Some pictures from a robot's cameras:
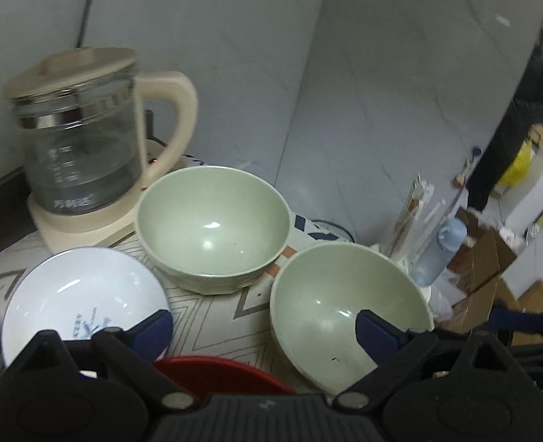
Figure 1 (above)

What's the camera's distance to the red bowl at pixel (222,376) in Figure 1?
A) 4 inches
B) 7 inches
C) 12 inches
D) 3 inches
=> B
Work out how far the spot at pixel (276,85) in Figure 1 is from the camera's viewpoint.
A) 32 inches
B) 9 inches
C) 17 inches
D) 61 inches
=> A
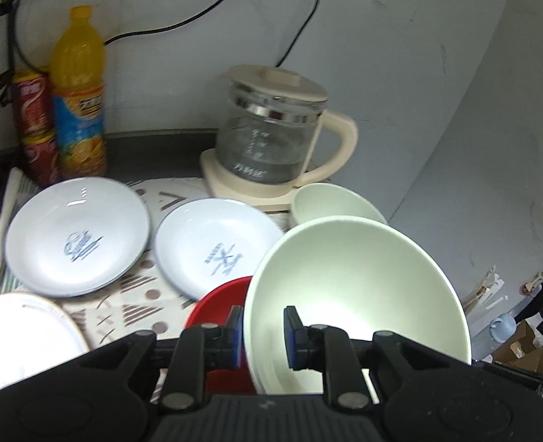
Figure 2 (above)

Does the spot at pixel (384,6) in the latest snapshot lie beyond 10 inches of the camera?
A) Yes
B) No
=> A
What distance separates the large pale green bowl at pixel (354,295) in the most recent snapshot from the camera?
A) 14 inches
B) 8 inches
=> B
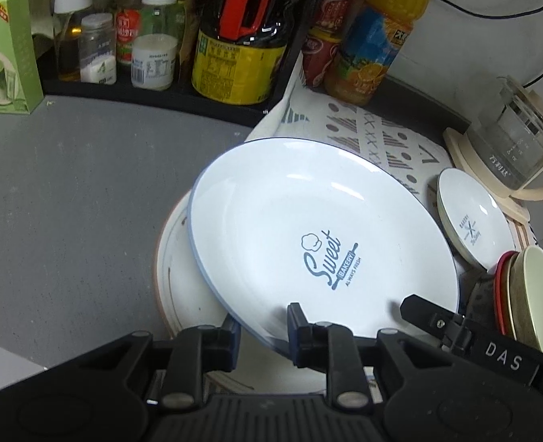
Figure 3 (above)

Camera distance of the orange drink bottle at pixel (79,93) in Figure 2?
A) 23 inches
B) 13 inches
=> B
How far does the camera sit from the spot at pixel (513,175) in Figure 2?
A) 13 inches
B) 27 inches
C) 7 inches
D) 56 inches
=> B
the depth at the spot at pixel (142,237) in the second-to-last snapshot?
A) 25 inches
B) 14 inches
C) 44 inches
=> B
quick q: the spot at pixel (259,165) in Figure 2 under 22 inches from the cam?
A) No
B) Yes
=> B
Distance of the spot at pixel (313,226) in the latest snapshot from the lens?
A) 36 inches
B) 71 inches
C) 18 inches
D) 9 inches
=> D
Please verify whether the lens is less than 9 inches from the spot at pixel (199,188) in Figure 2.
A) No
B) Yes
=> A
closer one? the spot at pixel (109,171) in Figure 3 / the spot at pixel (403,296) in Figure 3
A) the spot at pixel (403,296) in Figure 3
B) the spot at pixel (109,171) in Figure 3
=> A
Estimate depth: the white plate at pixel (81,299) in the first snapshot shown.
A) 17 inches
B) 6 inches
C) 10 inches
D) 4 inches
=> C
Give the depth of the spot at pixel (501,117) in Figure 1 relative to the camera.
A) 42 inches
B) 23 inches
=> B
